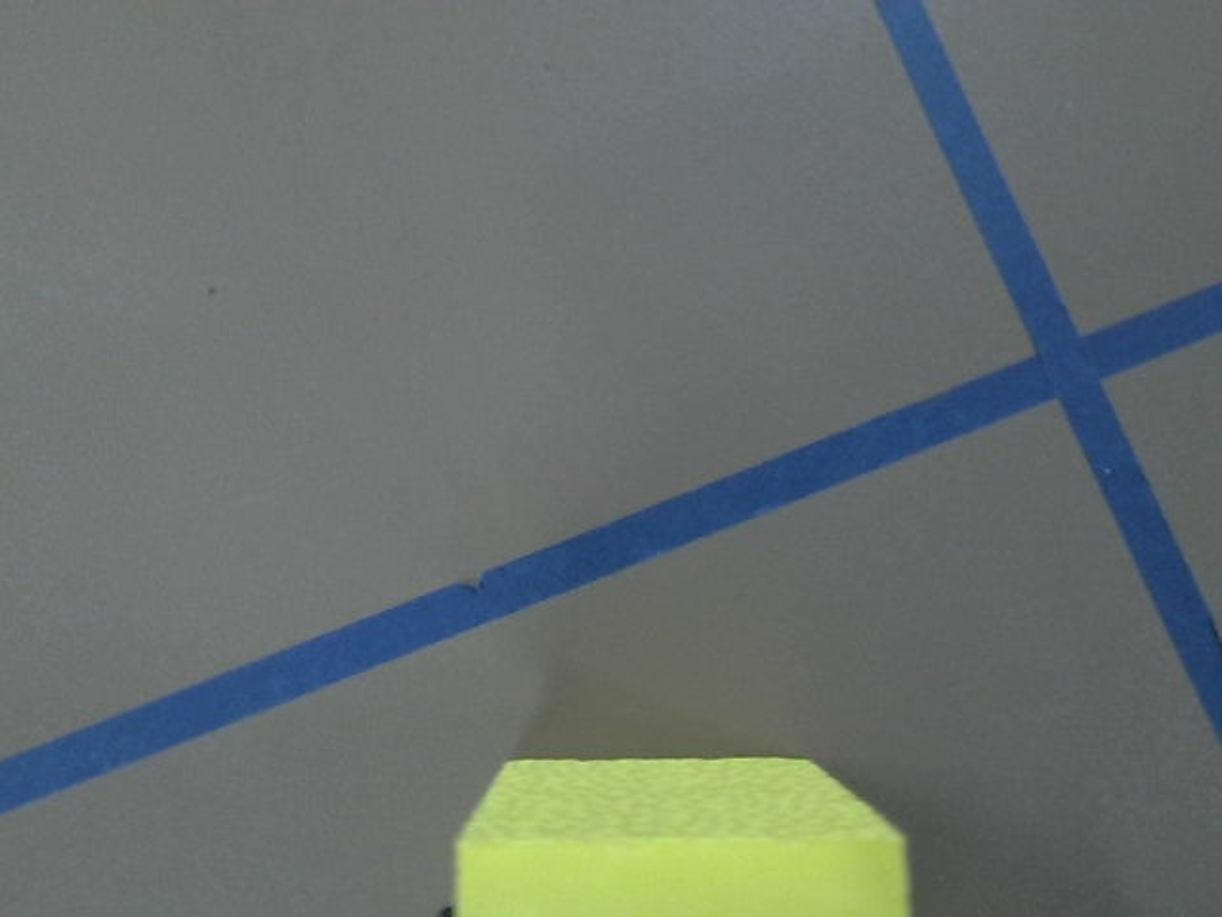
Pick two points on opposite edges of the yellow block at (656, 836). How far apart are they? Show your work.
Real size ≈ 6.0 cm
Edge pixels: (459, 836), (904, 836)
Size in pixels = 904 - 459 = 445 px
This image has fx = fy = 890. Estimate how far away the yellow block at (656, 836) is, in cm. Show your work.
Distance = focal length × real size / size in pixels = 890 × 6.0 / 445 = 12.0 cm
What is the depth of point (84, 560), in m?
0.185
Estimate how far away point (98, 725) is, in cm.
18.1
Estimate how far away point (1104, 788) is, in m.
0.179
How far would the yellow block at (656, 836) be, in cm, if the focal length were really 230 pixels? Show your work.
Distance = focal length × real size / size in pixels = 230 × 6.0 / 445 = 3.1 cm
